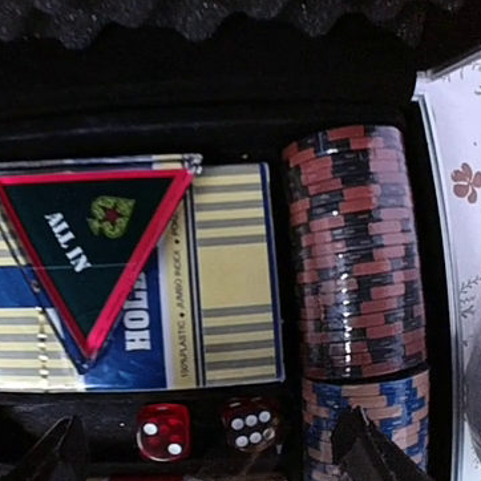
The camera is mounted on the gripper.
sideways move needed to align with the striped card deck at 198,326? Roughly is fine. 3 mm to the left.
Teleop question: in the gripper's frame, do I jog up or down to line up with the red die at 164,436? Down.
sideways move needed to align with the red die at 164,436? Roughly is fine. 14 mm to the left.
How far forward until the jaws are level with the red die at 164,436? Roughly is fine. Around 21 mm.
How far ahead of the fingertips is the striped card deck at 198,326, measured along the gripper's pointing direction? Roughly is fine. Around 37 mm.
